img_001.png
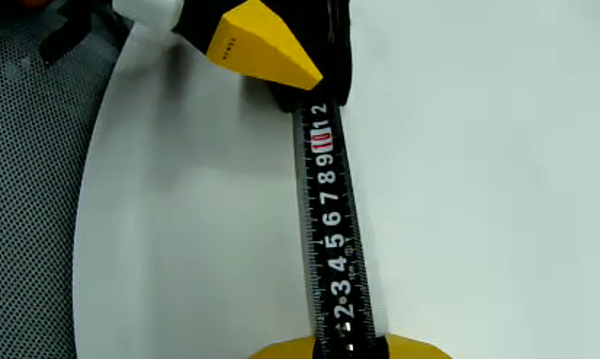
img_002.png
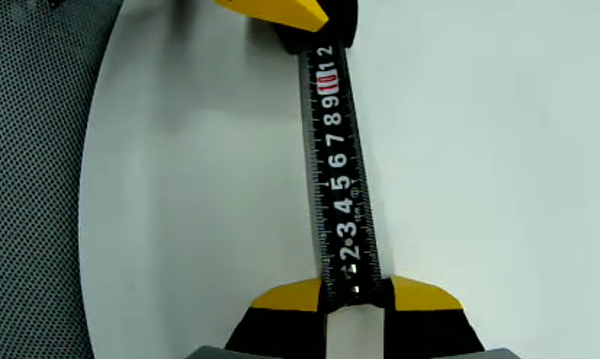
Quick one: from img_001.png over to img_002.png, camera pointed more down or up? down
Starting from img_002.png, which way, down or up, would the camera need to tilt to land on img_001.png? up
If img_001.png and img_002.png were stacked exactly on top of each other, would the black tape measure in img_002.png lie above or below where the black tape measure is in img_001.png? above
